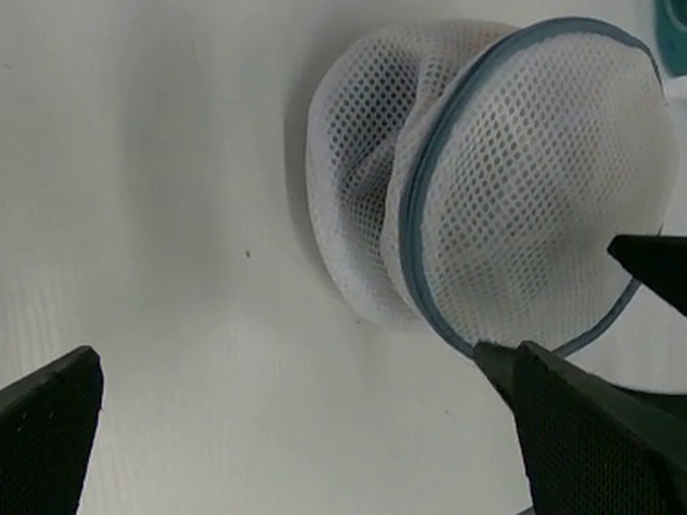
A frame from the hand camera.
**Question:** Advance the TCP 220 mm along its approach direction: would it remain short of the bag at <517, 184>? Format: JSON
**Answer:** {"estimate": false}

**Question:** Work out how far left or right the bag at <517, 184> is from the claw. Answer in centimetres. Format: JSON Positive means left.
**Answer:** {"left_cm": -8.7}

